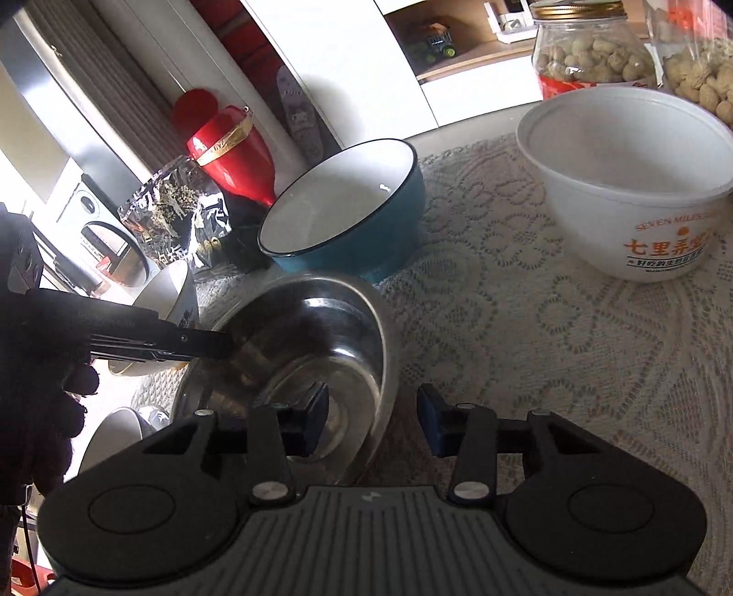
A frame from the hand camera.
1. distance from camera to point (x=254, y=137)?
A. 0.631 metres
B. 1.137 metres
B. 1.137 metres
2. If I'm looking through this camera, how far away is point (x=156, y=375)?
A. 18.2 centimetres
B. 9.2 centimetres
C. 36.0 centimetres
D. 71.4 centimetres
C. 36.0 centimetres
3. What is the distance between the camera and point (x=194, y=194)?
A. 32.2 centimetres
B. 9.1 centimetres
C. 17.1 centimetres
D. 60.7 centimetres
A. 32.2 centimetres
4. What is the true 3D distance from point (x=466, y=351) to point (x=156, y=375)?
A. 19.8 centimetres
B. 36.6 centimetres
B. 36.6 centimetres
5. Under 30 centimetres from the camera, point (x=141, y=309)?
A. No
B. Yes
B. Yes
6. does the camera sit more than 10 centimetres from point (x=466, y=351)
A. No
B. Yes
B. Yes
